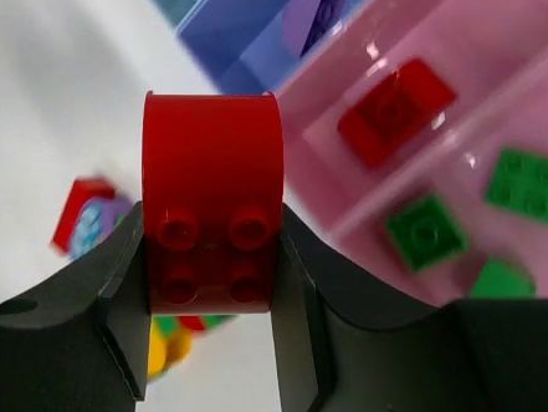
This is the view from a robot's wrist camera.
1. Is the 5 centimeters opening of the gripper wide enough for the green brick at [426, 234]?
yes
2. To drag the wider pink bin at [498, 3] across to the green brick at [426, 234], does it go up or down in the image?
down
